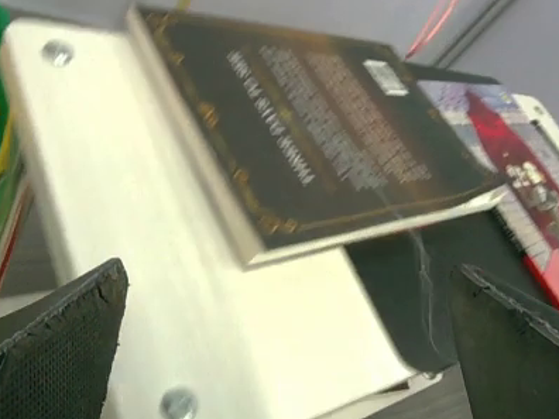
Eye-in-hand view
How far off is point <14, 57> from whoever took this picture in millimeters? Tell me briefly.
Approximately 229 millimetres.
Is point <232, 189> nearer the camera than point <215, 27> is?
yes
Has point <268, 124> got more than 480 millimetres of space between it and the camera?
no
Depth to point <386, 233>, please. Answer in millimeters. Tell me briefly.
Depth: 273 millimetres.
